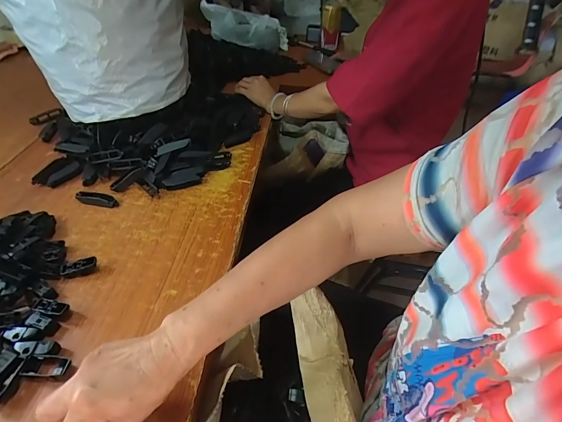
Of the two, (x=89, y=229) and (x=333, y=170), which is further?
(x=333, y=170)

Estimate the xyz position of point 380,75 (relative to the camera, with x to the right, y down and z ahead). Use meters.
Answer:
(0.167, -0.229, 0.540)

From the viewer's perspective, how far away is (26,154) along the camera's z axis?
0.665m

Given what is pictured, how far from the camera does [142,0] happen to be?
1.776ft

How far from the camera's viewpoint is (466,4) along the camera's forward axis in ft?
1.525

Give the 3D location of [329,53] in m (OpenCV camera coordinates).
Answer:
(0.178, -0.576, 1.172)

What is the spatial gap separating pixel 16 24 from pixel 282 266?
2.031ft

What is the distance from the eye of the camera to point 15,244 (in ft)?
1.582

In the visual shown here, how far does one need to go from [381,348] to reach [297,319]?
0.457 feet

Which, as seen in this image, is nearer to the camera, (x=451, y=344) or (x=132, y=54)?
(x=451, y=344)

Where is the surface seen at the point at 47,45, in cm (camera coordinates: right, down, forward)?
(-38.8, -27.5, 52.9)

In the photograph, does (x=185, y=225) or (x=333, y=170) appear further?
(x=333, y=170)

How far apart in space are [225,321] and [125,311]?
0.642 ft

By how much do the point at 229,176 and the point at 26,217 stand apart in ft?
1.125

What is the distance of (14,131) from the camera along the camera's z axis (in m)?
0.726

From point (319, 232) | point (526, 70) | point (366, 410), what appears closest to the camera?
point (319, 232)

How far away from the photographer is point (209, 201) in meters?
0.588

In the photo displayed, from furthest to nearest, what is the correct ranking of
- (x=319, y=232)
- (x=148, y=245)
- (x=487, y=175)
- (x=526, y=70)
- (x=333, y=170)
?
1. (x=526, y=70)
2. (x=333, y=170)
3. (x=148, y=245)
4. (x=319, y=232)
5. (x=487, y=175)

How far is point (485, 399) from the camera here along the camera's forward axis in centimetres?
20.9

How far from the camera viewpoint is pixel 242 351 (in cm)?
43.0

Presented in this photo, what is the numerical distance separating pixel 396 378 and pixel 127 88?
2.001ft

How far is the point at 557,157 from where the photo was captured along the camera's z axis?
18.6 cm

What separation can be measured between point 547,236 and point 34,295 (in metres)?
0.557
